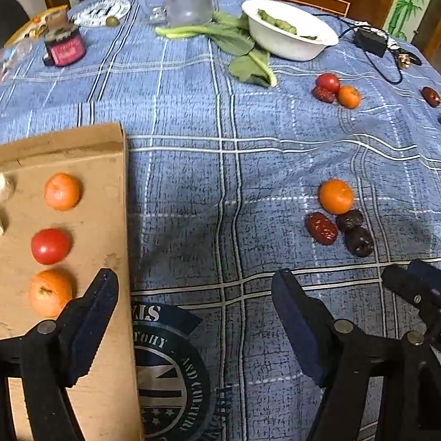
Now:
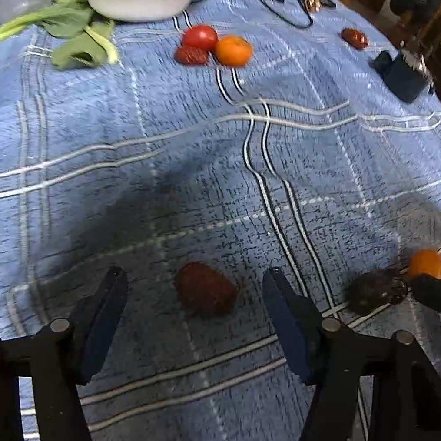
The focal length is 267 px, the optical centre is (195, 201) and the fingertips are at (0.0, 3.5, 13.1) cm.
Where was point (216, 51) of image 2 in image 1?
[339, 95]
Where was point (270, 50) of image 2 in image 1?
[372, 100]
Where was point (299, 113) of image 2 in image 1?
[385, 146]
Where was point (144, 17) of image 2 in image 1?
[291, 56]
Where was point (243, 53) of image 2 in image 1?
[356, 100]
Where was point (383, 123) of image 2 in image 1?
[438, 165]
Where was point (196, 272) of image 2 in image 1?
[320, 218]
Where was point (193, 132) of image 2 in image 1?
[326, 144]
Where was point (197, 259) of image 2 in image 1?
[322, 212]
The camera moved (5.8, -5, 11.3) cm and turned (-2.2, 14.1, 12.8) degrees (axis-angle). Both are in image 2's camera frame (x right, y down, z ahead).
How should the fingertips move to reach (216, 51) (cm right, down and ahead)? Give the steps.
Same point in image 1: (339, 95)
Lens distortion: too large to triangulate
Depth by eye ~ 20.9 cm
Right of the camera ~ 1.9 cm
Down from the camera ~ -13.2 cm
From the fingertips = (right, down, depth) - fingertips = (1.9, -13.2, 20.9) - (0.0, 3.5, 13.1) = (1.9, -16.7, 7.8) cm
Between the fingers? no
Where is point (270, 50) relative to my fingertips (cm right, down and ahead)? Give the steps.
Same point in image 1: (372, 100)
Lens distortion: too large to triangulate
Depth by eye ~ 21.9 cm
Right of the camera ~ 7.2 cm
Down from the camera ~ -14.5 cm
From the fingertips = (right, down, depth) - fingertips = (7.2, -14.5, 21.9) - (0.0, 3.5, 13.1) = (7.2, -18.0, 8.8) cm
Between the fingers? no
